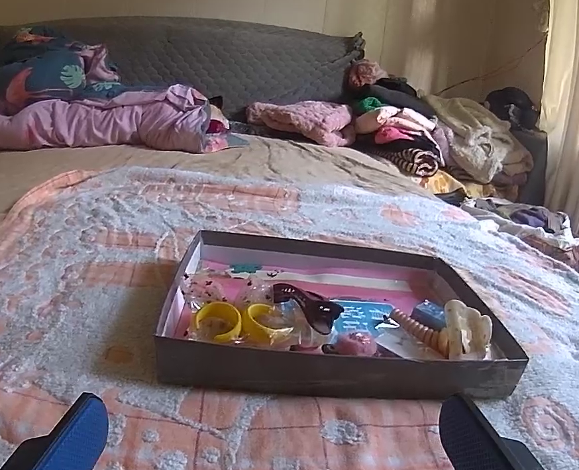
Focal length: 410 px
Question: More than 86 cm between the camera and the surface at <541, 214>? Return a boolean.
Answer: True

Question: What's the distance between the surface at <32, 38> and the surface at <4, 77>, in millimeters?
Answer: ~349 mm

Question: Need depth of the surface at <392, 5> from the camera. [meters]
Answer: It's about 2.225 m away.

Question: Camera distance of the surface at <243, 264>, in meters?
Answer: Roughly 0.471 m.

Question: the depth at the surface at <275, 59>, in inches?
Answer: Close to 80.2 in.

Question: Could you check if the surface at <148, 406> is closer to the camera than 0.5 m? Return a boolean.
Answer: True

